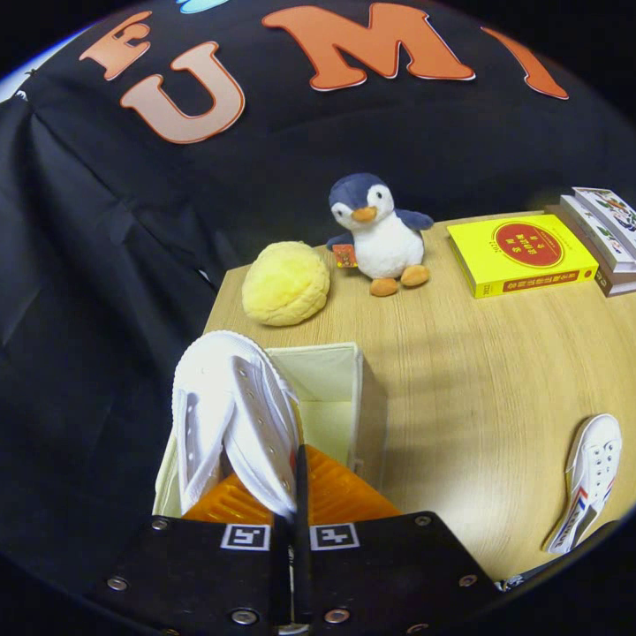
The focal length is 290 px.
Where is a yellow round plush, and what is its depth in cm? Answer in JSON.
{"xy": [286, 282], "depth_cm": 45.1}
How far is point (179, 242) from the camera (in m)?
0.862
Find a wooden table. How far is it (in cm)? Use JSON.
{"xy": [491, 371], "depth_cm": 31.5}
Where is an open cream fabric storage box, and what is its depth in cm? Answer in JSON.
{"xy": [334, 389], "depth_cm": 33.8}
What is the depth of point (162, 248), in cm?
85.2
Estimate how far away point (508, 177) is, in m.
0.416
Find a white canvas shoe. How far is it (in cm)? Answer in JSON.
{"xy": [230, 415], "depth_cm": 11.7}
